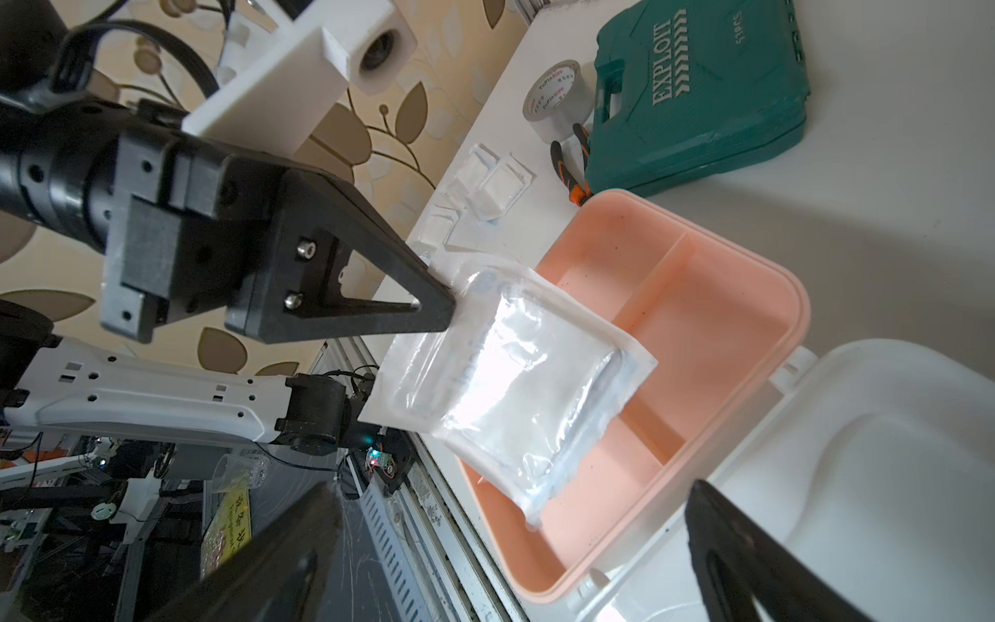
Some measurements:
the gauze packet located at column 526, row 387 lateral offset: Right by 0.9cm.
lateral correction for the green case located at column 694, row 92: Right.
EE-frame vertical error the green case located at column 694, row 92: Up by 10.9cm.
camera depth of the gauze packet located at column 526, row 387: 16.3cm.
